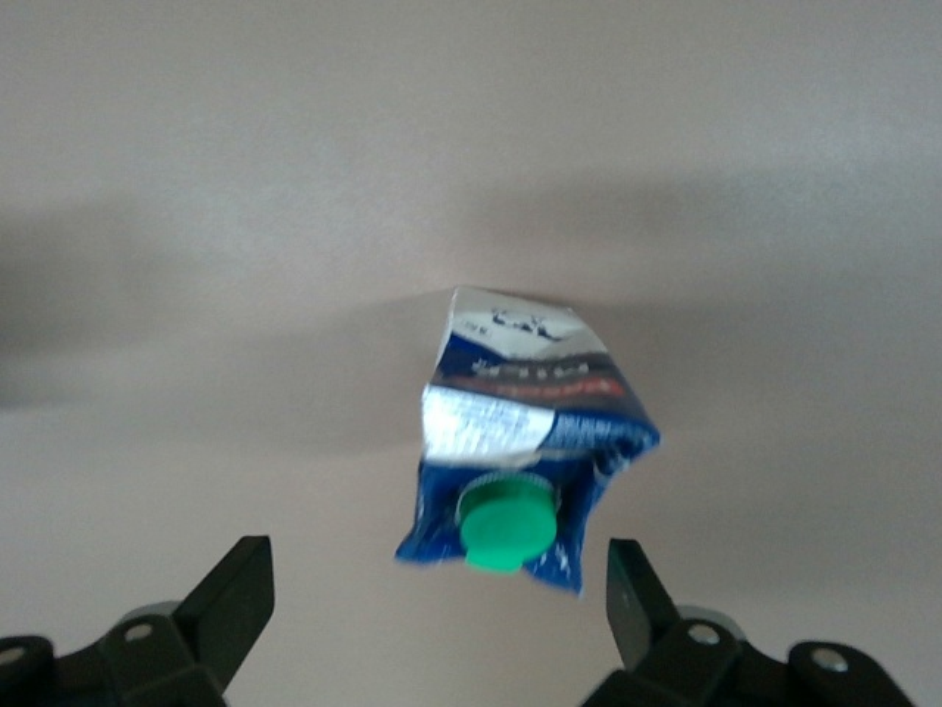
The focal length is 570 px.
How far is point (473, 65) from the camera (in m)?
0.31
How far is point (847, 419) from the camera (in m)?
0.36
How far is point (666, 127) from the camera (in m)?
0.32
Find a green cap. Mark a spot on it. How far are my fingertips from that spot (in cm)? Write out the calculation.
Where the fingertips would meet: at (439, 575), depth ≈ 16.4 cm
Green cap: at (505, 508), depth ≈ 16.4 cm
Forward = object depth - fingertip depth = 16.4 - 16.4 = 0.0 cm
Right of the fingertips ≈ 1.9 cm
Down from the fingertips ≈ -1.9 cm
Total distance = √(forward² + right² + down²) = √(0.0² + 1.9² + (-1.9)²) = 2.7 cm
